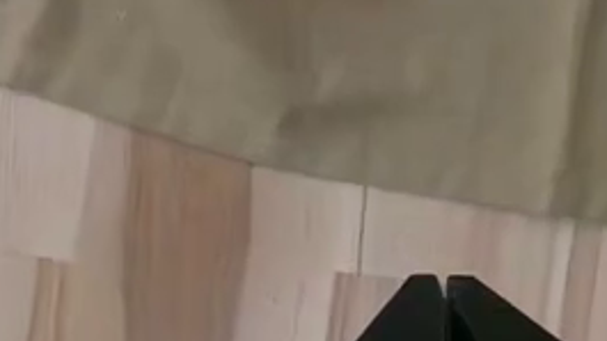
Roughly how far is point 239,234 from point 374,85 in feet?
0.231

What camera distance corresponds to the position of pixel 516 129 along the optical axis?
0.267m

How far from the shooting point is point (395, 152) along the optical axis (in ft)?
0.865

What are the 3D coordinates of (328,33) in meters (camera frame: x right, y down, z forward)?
(0.009, -0.048, 0.261)

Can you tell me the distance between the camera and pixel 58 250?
0.257 m

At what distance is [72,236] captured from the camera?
0.844 feet

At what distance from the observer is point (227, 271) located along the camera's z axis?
0.857 ft

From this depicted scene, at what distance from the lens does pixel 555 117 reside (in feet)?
0.877

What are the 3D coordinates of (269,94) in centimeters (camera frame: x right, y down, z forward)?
(-1.1, -2.6, 25.9)

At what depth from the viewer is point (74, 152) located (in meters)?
0.257

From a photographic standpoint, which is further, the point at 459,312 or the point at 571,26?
the point at 571,26

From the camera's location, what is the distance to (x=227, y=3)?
10.10 inches

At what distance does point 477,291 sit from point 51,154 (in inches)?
7.57

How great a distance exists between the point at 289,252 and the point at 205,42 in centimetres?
7.8

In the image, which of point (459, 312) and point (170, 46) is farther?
point (170, 46)

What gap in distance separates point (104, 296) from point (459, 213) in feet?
0.416

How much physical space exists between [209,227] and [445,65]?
101 mm

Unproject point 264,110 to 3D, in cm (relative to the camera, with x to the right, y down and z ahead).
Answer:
(-1.3, -2.0, 25.9)

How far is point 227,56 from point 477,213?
10.5 cm

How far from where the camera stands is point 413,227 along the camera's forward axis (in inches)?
10.45
